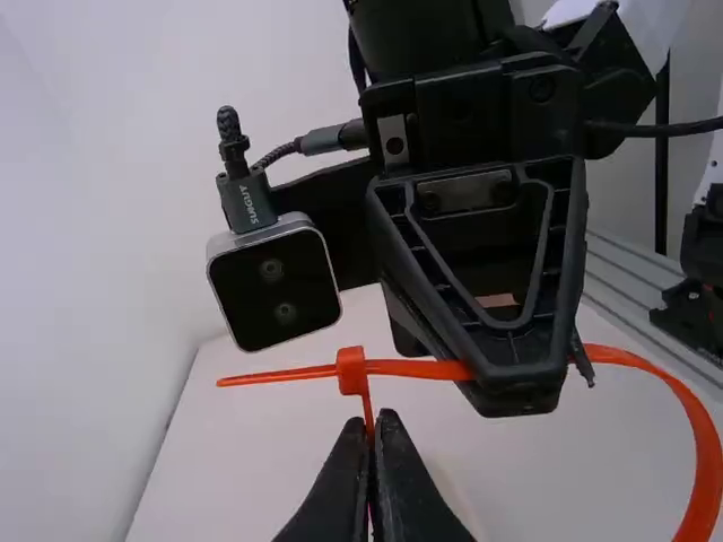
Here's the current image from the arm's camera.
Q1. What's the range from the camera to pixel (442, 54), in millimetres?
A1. That's 192 mm.

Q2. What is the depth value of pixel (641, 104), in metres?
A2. It's 0.219 m away.

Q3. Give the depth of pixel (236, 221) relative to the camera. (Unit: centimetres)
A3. 15.5 cm, roughly.

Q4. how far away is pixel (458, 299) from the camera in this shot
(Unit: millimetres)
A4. Estimated at 100 mm.

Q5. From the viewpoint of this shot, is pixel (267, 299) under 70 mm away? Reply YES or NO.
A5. NO

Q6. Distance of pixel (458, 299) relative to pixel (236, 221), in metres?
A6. 0.090 m

